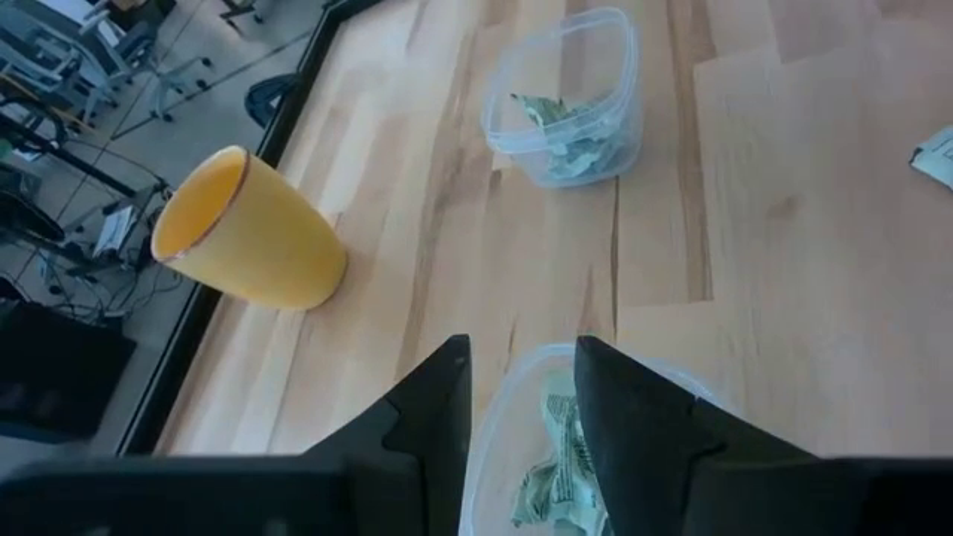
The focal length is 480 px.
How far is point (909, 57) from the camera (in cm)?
22.1
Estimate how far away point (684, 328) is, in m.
0.214
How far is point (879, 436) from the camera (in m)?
0.163
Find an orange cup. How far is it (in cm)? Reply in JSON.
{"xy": [243, 235], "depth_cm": 28.2}
